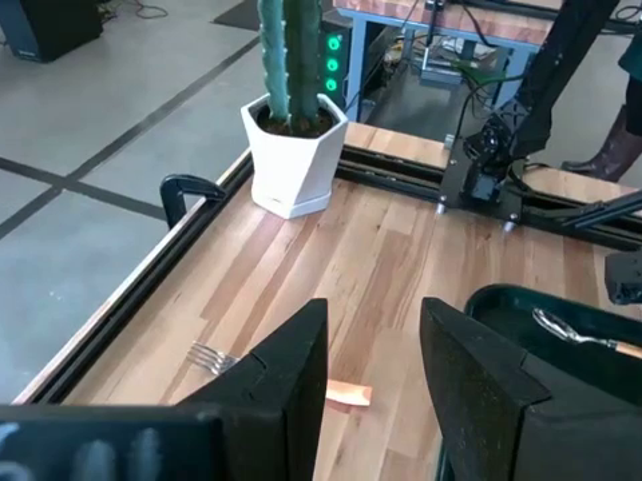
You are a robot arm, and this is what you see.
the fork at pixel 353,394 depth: 45 cm
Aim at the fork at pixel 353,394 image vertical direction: down
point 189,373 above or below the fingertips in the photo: below
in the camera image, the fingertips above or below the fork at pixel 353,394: above
